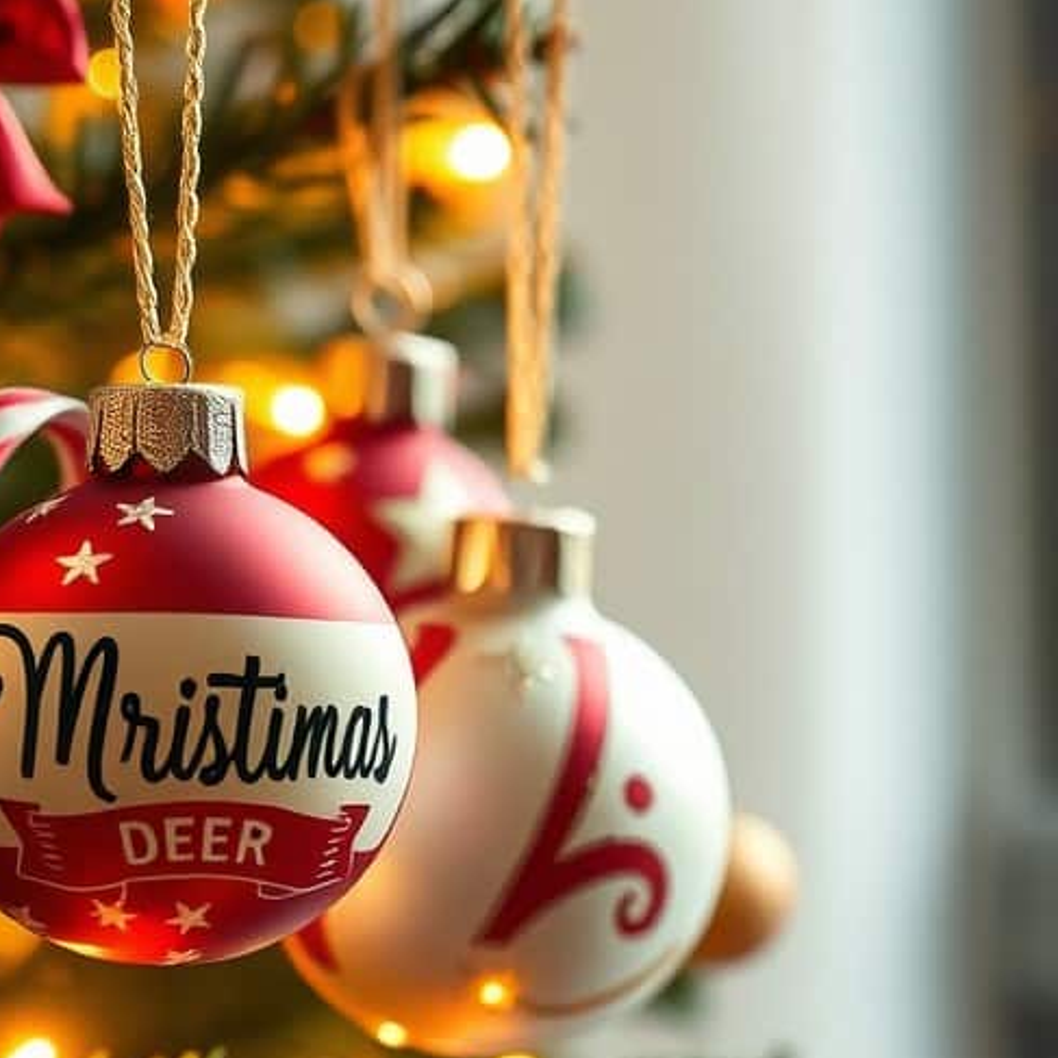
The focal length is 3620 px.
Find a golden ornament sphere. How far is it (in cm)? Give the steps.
Position in the image: (752, 893)
Endpoints: (726, 965), (770, 820)
Size in pixels = √((770 − 726)² + (965 − 820)²) = 152 px
Real size ≈ 2.7 cm
Distance from the camera = focal length × real size ÷ size in pixels = 3620 × 2.7 ÷ 152 = 64.3 cm
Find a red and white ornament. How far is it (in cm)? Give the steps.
Position in the image: (164, 702)
Endpoints: (164, 389), (164, 961)
Size in pixels = 961 − 389 = 572 px
Real size ≈ 7.3 cm
Distance from the camera = focal length × real size ÷ size in pixels = 3620 × 7.3 ÷ 572 = 46.2 cm
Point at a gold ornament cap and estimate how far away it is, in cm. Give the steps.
Position in the image: (168, 429)
Endpoints: (90, 426), (244, 431)
Size in pixels = √((244 − 90)² + (431 − 426)²) = 154 px
Real size ≈ 2.0 cm
Distance from the camera = focal length × real size ÷ size in pixels = 3620 × 2.0 ÷ 154 = 47.0 cm
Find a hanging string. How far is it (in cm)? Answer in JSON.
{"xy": [557, 74], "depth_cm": 57.0}
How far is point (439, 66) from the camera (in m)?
0.608
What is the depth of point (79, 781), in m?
0.461
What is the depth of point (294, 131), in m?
0.619
